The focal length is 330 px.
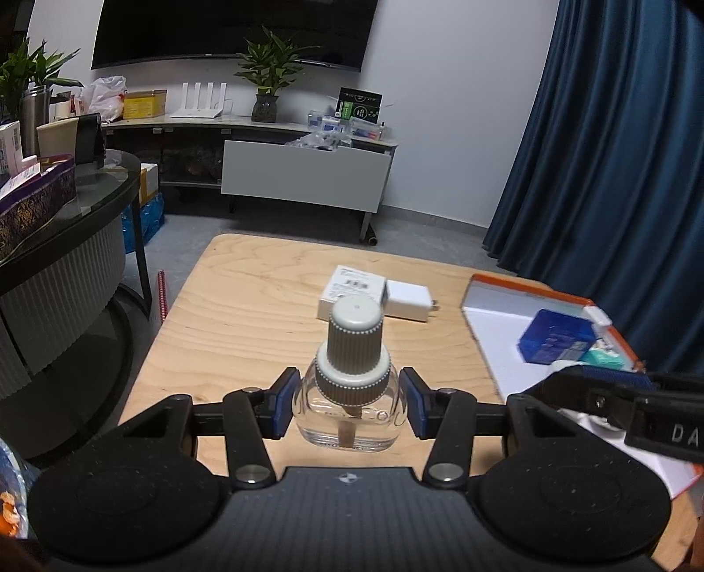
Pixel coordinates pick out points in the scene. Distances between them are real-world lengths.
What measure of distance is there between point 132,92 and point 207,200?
2.308 feet

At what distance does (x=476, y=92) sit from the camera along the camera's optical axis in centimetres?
131.4

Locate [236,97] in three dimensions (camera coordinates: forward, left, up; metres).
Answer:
(1.237, 0.520, 0.933)

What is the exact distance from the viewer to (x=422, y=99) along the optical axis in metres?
1.356

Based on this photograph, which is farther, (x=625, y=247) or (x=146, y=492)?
(x=625, y=247)

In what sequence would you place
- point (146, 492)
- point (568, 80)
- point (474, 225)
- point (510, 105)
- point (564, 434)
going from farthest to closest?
1. point (474, 225)
2. point (510, 105)
3. point (568, 80)
4. point (564, 434)
5. point (146, 492)

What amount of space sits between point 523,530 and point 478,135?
179.8cm

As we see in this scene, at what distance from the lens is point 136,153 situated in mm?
1042

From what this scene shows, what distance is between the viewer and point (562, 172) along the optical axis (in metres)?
1.146

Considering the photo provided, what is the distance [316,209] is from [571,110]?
1.353m

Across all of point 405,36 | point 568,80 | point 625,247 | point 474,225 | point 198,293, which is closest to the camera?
point 198,293

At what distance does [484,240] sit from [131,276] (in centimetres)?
166.5

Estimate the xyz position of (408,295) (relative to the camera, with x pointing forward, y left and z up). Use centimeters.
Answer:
(35.4, -6.4, 0.6)

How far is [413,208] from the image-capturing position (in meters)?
1.726

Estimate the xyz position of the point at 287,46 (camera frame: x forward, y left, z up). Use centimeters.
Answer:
(100.7, 25.2, 101.6)

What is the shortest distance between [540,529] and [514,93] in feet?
6.131

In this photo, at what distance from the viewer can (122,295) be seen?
79.3 centimetres

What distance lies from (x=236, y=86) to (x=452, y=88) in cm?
102.7

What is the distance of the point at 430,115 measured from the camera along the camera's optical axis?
1.405 meters

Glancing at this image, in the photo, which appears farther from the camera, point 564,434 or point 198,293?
point 198,293

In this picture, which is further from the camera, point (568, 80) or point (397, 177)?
point (397, 177)

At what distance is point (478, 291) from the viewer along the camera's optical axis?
0.390 meters

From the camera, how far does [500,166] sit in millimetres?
1558
